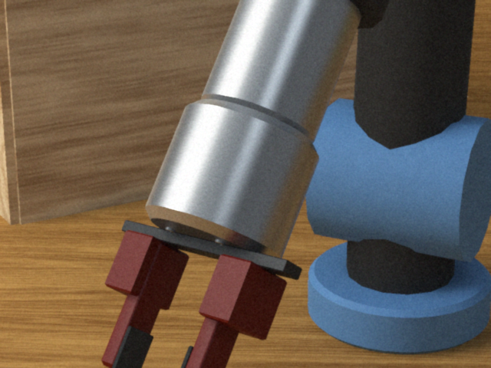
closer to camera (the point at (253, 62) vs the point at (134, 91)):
point at (253, 62)
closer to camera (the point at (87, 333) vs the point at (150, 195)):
point at (150, 195)
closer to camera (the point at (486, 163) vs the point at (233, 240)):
point at (233, 240)
